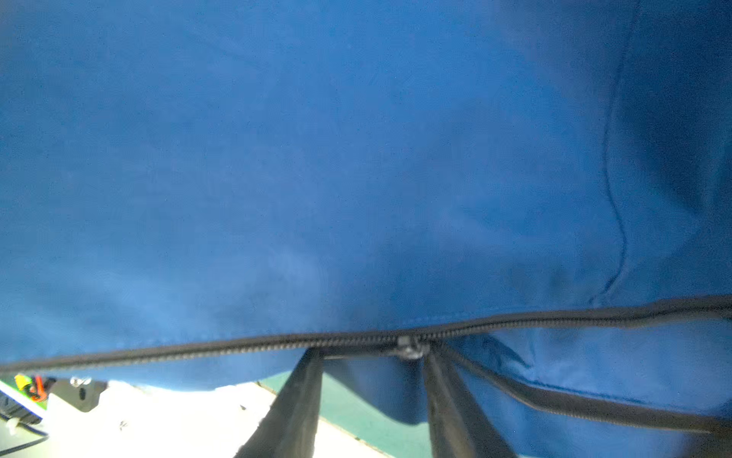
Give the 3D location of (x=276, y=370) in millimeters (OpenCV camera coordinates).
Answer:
(-38, 61, 106)

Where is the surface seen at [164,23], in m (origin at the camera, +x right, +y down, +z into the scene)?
(-0.056, -0.049, 0.070)

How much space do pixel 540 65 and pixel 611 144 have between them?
0.041m

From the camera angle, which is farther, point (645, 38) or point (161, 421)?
point (161, 421)

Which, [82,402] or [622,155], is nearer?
[622,155]

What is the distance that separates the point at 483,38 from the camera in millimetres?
91

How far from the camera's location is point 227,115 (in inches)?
2.96

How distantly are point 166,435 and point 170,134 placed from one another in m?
0.255

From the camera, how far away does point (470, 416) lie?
0.205 ft

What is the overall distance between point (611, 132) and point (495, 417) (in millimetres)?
136

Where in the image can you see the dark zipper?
[237,345]

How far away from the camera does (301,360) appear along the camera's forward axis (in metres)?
0.080

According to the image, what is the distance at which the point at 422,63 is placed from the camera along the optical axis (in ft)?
0.287

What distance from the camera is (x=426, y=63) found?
8.8 centimetres

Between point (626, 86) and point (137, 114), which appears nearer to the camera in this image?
point (137, 114)

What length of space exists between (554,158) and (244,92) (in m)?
0.112

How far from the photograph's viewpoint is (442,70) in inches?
3.52

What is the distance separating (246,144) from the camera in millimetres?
77
